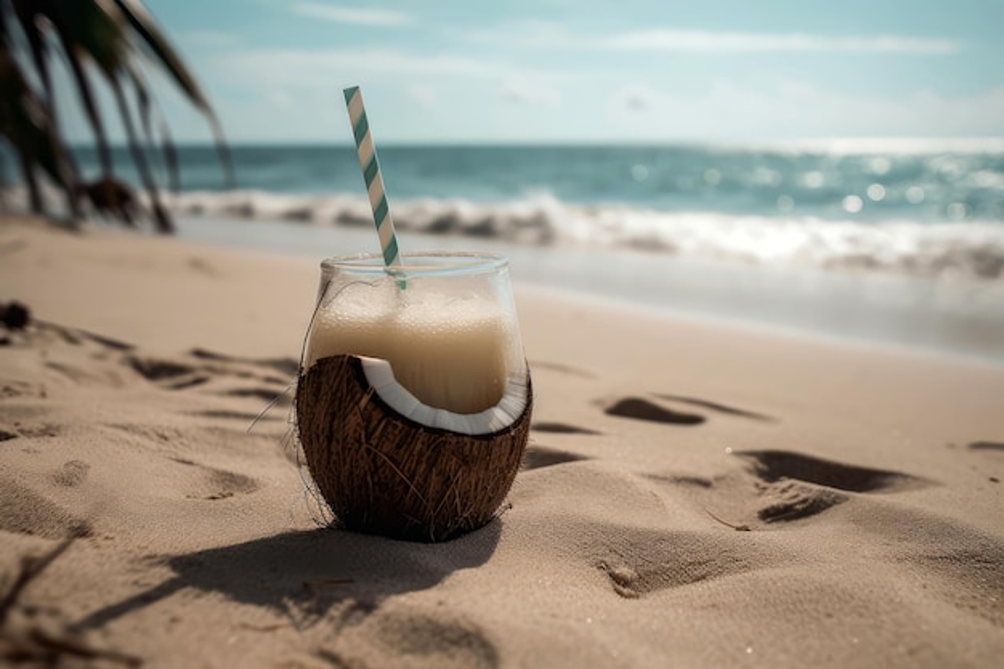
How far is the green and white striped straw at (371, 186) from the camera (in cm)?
36.3
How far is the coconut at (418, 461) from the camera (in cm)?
34.7
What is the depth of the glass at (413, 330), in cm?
34.9
